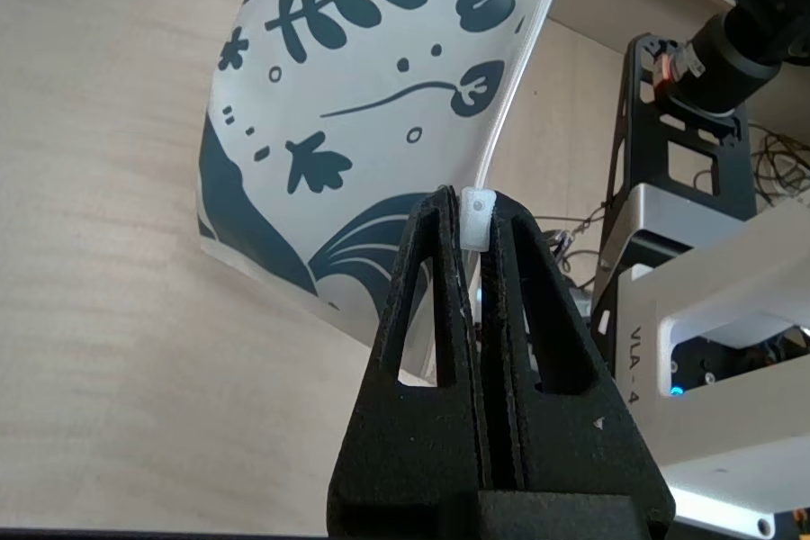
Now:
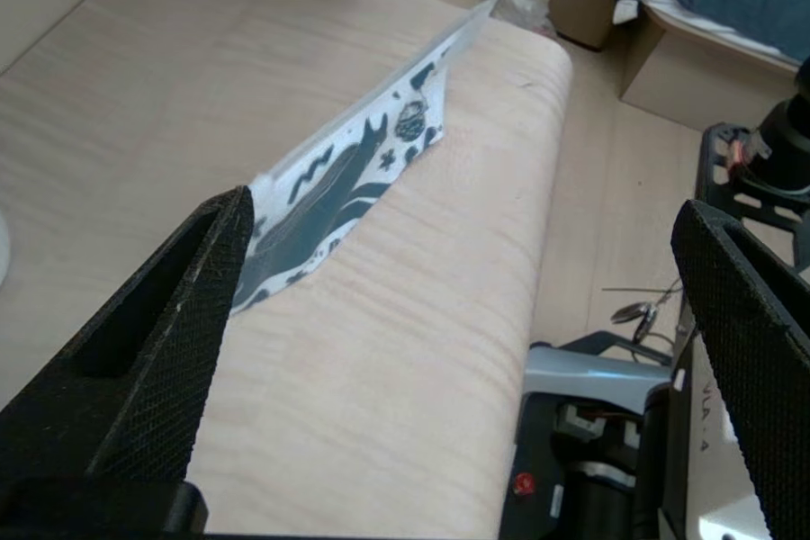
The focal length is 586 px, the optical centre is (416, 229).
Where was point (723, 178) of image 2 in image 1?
[649, 96]
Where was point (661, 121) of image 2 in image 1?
[557, 28]
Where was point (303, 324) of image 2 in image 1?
[153, 328]
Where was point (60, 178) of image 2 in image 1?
out of view
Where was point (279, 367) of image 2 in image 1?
[114, 405]
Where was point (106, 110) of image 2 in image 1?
out of view
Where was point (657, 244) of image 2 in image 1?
[551, 157]
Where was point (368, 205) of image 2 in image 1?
hidden
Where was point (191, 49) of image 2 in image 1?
out of view
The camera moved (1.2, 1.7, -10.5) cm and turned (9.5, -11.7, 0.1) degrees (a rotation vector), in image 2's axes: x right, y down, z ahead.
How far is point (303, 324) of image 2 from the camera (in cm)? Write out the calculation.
Same point in image 1: (153, 328)
Lens distortion: small
Without the rotation = (153, 328) rotated by (-9.5, 11.7, -0.1) degrees = (279, 422)
Parallax in y = 422 - 324 = 98 px
Pixels from centre = 422 - 229 = 193 px
Depth = (focal length * move down - pixels from centre * move ahead) / parallax = (586 * 1.7 - 193 * (-10.5)) / 98 = (996.2 - (-2026.5)) / 98 = 3022.7 / 98 = 30.8 cm
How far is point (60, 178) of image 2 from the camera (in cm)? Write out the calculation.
Same point in image 1: out of view, so can't triangulate
Depth: about 32.8 cm
